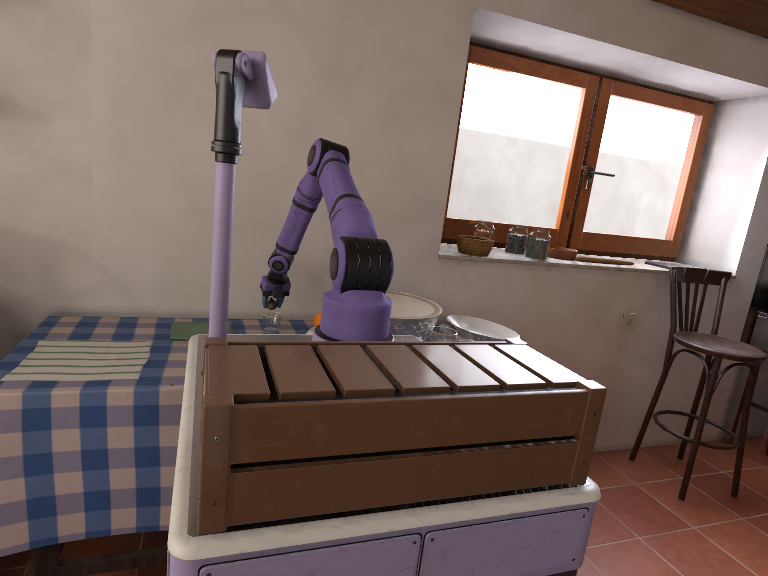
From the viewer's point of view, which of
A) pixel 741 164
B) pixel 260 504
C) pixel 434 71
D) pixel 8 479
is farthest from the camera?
pixel 741 164

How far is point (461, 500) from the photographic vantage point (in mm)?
626

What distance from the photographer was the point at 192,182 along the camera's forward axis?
173.5cm

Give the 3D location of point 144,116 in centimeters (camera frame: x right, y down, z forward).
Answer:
(-80.8, -57.8, 163.8)

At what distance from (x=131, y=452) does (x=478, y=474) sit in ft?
3.327

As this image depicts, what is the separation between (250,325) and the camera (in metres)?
1.823

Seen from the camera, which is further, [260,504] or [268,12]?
[268,12]

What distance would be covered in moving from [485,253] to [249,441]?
1844 mm

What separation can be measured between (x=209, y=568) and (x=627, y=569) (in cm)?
194.1

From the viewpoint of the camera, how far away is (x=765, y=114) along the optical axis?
2674mm

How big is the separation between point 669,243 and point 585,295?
1.034m

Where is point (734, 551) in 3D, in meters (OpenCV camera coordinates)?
(1.483, 1.115, 2.054)

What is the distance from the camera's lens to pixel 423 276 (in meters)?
2.130

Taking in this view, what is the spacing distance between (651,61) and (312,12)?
1.660 metres

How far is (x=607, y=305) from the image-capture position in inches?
99.42

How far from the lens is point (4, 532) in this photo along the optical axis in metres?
1.175

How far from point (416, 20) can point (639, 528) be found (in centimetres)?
232.2

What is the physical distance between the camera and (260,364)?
0.606m

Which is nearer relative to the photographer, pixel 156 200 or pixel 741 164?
pixel 156 200

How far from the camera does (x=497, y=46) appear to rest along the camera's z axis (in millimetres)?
2396

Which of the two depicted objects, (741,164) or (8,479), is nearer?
(8,479)

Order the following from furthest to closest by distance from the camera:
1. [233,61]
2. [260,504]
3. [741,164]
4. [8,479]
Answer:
[741,164] > [8,479] > [233,61] > [260,504]

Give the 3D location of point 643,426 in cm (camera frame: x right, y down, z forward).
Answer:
(140.1, 74.8, 262.2)
